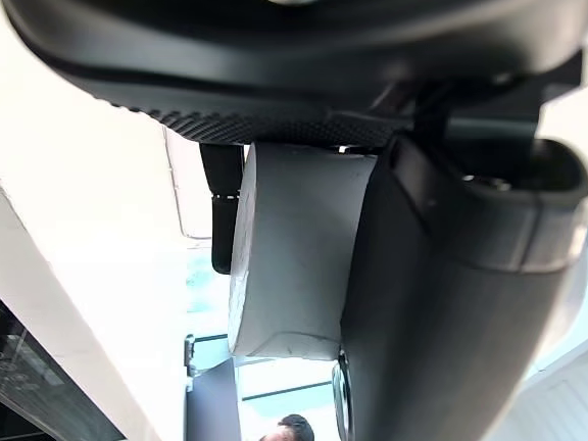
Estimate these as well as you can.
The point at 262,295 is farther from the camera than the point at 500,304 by 1.3in.
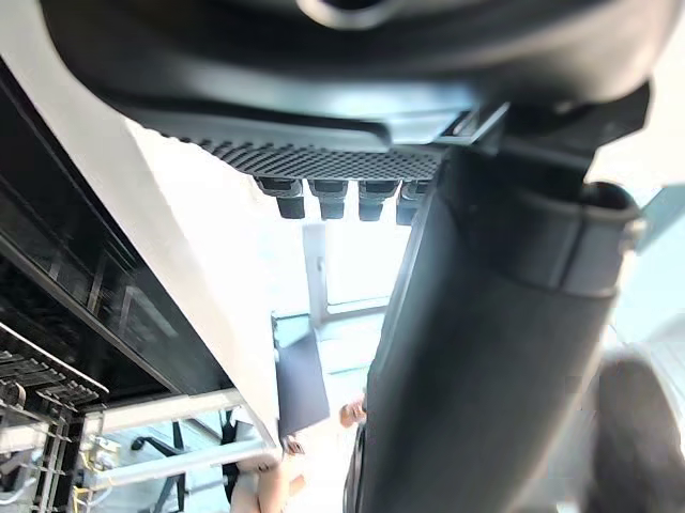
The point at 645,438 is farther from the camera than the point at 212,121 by 0.9in.
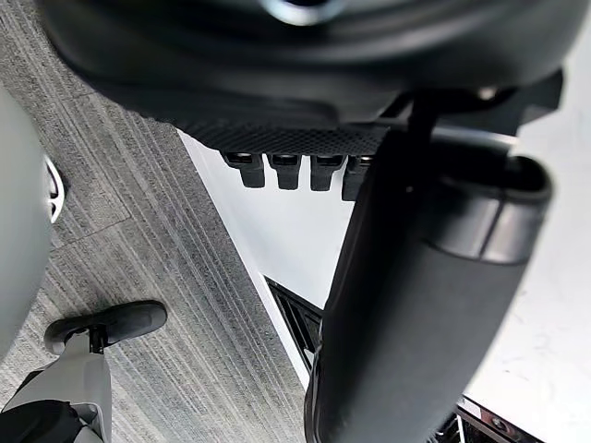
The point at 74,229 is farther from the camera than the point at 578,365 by 14.1in.
